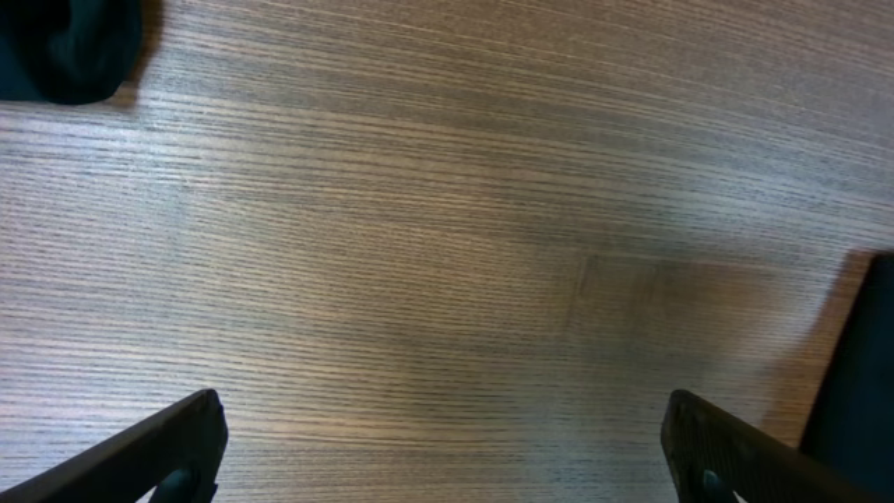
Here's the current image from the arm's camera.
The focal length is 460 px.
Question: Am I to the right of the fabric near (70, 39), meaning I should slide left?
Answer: yes

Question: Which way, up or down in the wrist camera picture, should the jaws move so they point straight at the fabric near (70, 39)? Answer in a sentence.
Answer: Head up to aim at the fabric near (70, 39).

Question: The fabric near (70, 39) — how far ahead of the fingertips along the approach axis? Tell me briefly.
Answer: 2.9 in forward.

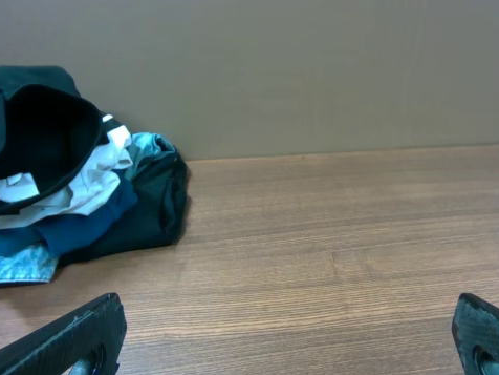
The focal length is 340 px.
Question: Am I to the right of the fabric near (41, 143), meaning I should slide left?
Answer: yes

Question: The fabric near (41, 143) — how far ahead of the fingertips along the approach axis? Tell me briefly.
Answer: 10.0 in forward.

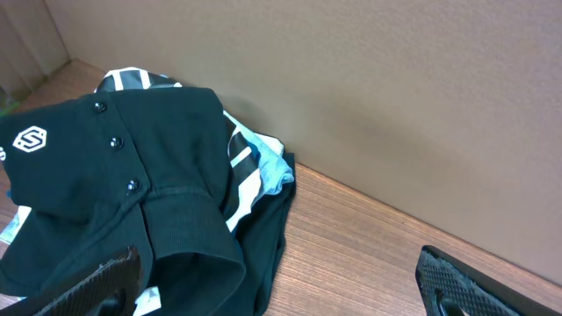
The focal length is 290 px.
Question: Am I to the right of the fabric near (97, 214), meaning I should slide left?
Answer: yes

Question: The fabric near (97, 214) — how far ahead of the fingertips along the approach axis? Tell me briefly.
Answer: 4.9 in forward.

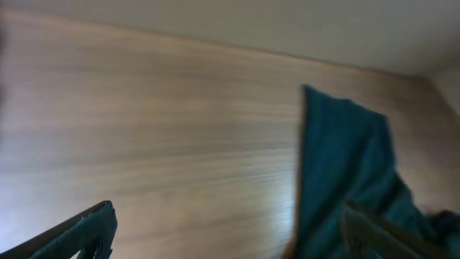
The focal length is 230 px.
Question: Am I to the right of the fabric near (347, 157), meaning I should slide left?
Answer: no

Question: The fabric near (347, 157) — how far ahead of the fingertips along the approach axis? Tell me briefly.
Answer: 12.2 in forward.

